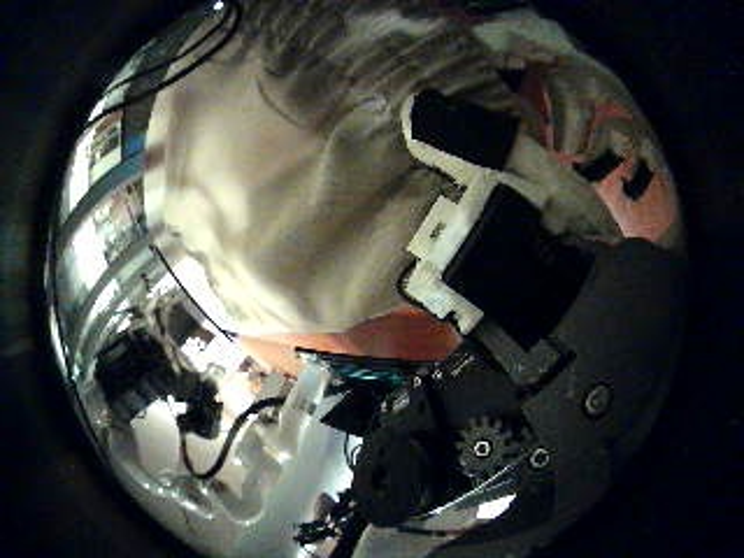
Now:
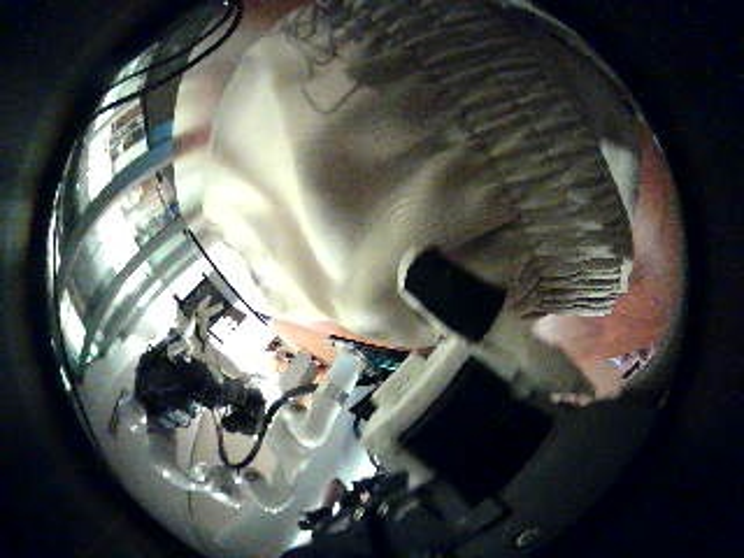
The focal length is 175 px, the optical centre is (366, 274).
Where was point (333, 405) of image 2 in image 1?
[303, 416]
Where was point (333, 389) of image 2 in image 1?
[302, 398]
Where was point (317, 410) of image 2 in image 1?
[287, 421]
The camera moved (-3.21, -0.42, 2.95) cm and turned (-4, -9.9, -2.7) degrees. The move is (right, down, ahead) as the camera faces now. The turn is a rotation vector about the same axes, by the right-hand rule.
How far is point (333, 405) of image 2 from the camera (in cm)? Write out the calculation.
Match in image 1: (303, 416)
Lens distortion: too large to triangulate
Depth ≈ 42.2 cm
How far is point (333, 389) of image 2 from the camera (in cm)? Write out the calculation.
Match in image 1: (302, 398)
Lens distortion: too large to triangulate
Depth ≈ 44.7 cm
